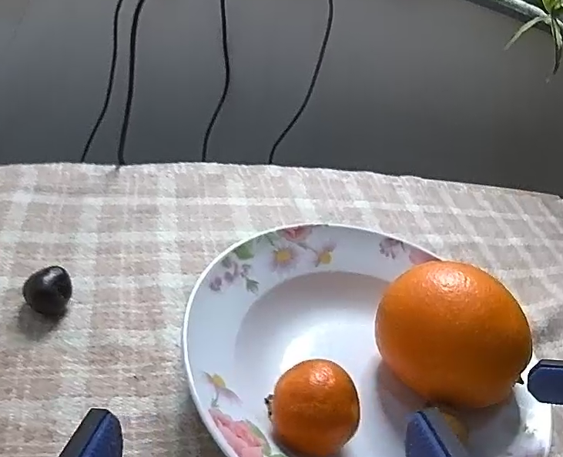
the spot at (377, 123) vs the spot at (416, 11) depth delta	7.6 cm
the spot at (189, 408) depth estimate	19.2 cm
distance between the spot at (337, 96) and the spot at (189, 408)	39.6 cm
